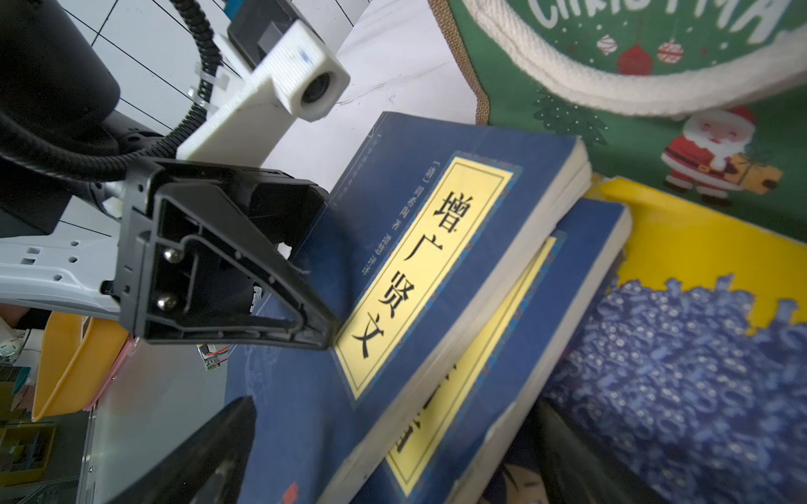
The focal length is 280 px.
Which half of the frame is the worse place to drop a tool that must not touch the part of the canvas bag at <673, 81>, left or right?
a: right
b: left
a: right
If the camera wanted to lean toward the canvas bag at <673, 81>, which way would it lean, left or right?
a: left
b: right
b: right
